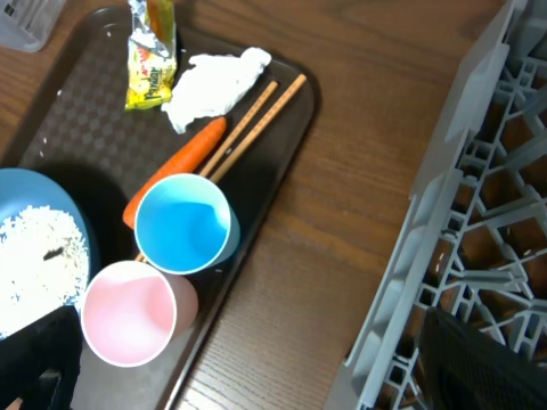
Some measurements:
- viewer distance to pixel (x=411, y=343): 31 cm
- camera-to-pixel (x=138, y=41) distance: 38 cm
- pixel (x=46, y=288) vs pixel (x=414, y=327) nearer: pixel (x=414, y=327)
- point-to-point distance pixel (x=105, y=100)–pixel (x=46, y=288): 21 cm
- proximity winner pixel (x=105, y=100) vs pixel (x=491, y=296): pixel (x=491, y=296)
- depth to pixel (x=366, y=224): 34 cm
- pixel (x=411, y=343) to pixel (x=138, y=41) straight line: 39 cm
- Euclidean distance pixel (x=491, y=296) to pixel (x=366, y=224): 11 cm
